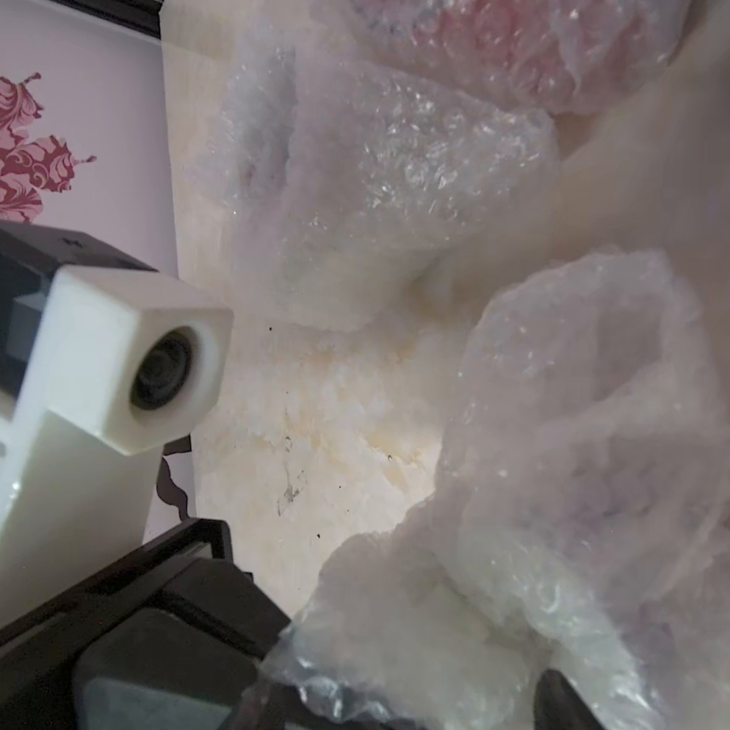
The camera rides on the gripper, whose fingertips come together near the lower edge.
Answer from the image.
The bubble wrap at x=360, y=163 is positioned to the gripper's left.
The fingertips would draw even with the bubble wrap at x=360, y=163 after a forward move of 13.8 cm.
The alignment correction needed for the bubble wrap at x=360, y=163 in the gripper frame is 2.0 cm left and 8.7 cm up.
